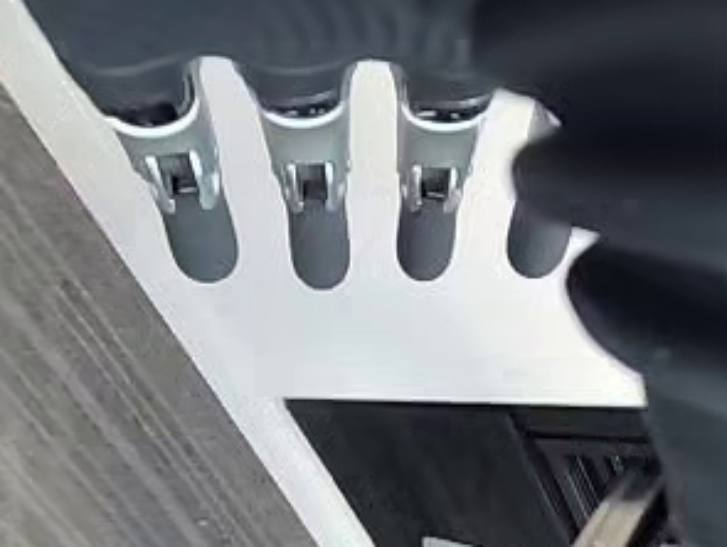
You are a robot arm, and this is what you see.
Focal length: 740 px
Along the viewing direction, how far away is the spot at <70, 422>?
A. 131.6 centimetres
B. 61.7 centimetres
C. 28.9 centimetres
B
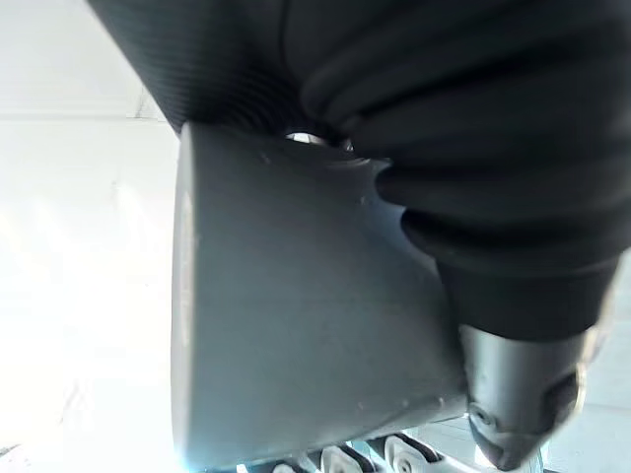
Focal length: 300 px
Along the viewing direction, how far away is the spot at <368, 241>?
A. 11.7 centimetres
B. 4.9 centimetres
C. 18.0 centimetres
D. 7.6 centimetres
D
